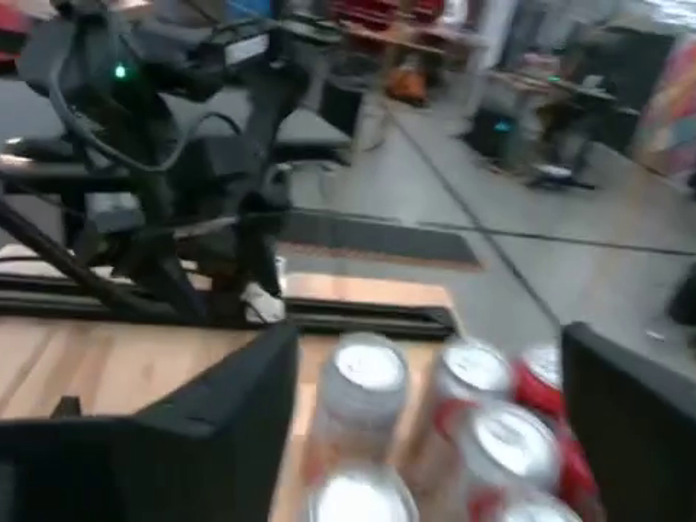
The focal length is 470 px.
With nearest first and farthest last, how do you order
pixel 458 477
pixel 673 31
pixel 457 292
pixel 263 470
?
1. pixel 263 470
2. pixel 458 477
3. pixel 457 292
4. pixel 673 31

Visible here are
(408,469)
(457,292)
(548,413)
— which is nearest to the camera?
(548,413)

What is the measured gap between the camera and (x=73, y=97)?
370 mm

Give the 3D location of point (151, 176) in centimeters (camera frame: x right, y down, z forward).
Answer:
(-15.4, -6.7, 38.7)

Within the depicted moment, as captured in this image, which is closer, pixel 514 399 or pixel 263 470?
pixel 263 470

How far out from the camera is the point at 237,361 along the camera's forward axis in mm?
82

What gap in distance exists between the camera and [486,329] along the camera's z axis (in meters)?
2.220

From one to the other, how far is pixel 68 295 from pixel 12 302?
6.4cm

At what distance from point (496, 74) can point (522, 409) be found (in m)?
5.291

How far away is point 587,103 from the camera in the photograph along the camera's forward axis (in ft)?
14.840

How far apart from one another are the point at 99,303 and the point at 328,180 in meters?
2.883

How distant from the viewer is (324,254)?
8.395 ft

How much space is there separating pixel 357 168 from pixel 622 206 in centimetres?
274.4

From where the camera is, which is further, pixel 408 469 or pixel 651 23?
pixel 651 23

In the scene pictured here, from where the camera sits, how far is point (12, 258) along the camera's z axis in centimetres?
75.1

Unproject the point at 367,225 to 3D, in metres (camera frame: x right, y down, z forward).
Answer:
(0.133, -0.224, 2.990)

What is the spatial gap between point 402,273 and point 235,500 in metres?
2.514

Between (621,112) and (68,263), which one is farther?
(621,112)

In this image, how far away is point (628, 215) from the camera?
13.873 ft

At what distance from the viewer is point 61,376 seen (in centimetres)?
59.6

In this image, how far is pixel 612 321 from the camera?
2.507m

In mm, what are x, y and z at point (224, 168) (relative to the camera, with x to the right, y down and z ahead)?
(-105, -79, 415)

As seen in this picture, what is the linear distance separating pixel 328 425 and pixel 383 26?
19.561ft
